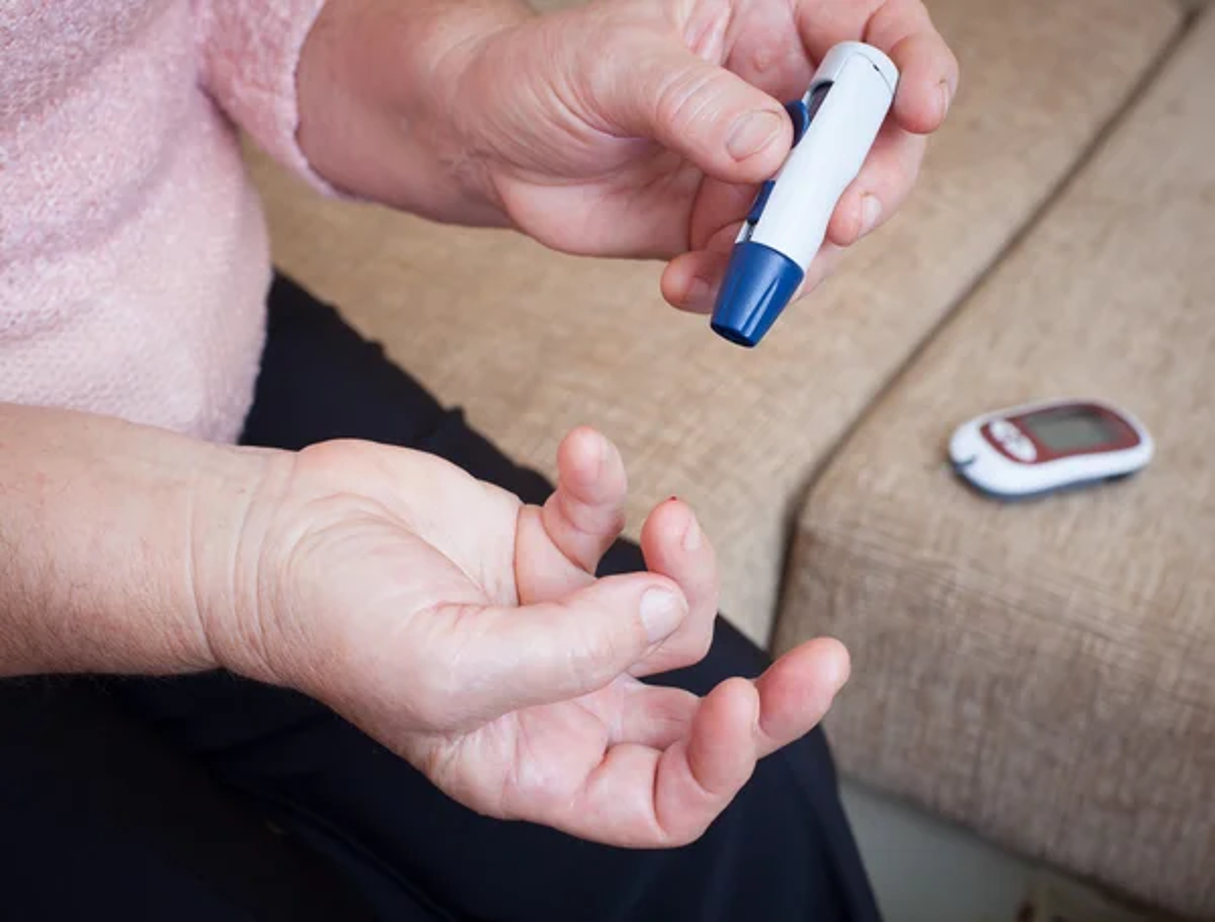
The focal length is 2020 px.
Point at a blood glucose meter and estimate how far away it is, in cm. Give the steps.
Pixel: (1047, 448)
Endpoints: (950, 456), (1151, 438)
Span in pixels = √((1151 - 950)² + (456 - 438)²) = 202 px
Physical span ≈ 7.9 cm
Depth = focal length × physical span / span in pixels = 2020 × 7.9 / 202 = 79.0 cm
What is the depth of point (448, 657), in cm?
48.1
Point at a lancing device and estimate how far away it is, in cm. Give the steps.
Pixel: (804, 189)
Endpoints: (732, 339), (873, 47)
Span in pixels = √((873 - 732)² + (339 - 47)²) = 324 px
Physical span ≈ 9.1 cm
Depth = focal length × physical span / span in pixels = 2020 × 9.1 / 324 = 56.7 cm
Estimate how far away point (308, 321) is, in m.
0.723
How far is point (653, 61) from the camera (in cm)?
58.2
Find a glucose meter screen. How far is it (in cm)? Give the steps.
Pixel: (1070, 430)
Endpoints: (1021, 424), (1114, 434)
Span in pixels = √((1114 - 1021)² + (434 - 424)²) = 94 px
Physical span ≈ 3.7 cm
Depth = focal length × physical span / span in pixels = 2020 × 3.7 / 94 = 79.5 cm
